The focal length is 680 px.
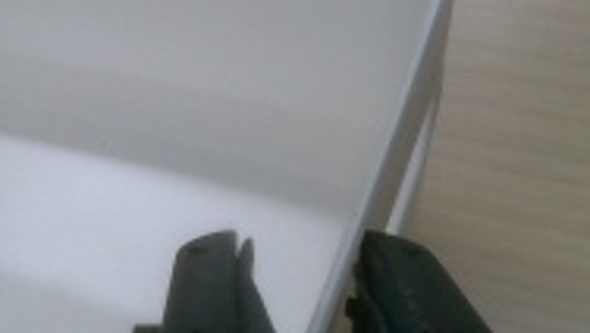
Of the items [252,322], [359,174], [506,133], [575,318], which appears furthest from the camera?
[506,133]

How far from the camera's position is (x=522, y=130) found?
0.933 ft

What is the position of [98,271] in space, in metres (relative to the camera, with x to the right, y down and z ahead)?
(-0.077, 0.041, 0.260)

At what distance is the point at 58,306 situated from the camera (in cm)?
25.3

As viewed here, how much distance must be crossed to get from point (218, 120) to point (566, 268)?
0.14m

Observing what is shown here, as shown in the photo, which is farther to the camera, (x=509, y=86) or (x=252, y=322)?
(x=509, y=86)

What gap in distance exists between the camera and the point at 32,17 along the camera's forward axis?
10.70 inches

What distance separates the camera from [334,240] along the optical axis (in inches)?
10.29

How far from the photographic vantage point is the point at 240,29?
0.25 m

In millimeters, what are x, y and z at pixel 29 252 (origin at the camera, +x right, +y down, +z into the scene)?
(-108, 35, 266)

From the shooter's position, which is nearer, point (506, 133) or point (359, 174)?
point (359, 174)

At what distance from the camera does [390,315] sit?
8.4 centimetres

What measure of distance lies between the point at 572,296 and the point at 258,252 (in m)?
0.11

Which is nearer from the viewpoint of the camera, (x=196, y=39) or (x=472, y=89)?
(x=196, y=39)

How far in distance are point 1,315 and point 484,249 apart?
0.19 m

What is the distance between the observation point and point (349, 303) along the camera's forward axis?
0.10 m

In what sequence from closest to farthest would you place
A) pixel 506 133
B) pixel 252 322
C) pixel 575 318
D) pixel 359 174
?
pixel 252 322 < pixel 575 318 < pixel 359 174 < pixel 506 133

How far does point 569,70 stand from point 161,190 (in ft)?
0.58

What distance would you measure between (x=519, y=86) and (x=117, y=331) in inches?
7.53

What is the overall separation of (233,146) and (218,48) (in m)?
0.04

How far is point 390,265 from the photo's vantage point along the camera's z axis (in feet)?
0.30

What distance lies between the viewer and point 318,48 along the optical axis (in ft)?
0.80

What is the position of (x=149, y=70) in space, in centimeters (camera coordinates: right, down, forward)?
(-5.8, -3.7, 27.0)
